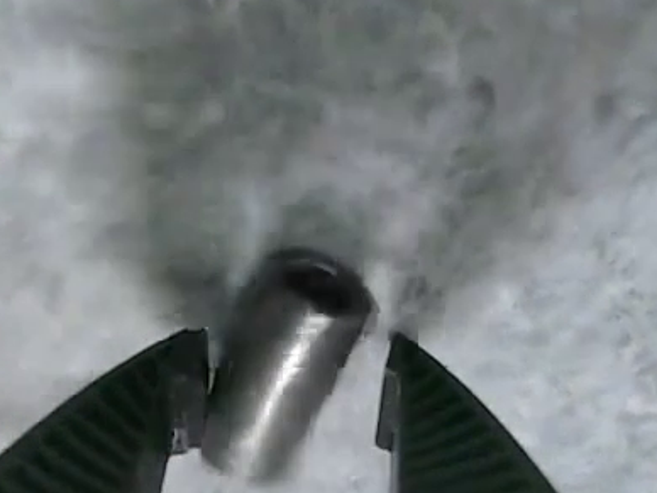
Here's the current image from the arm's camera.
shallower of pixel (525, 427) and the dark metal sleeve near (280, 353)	The dark metal sleeve near (280, 353).
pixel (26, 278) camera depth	4.6 inches.
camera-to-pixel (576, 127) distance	4.5 inches.
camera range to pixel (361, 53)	4.2 inches.
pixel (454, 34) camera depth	4.2 inches.
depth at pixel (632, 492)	6.2 inches.
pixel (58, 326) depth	4.8 inches.
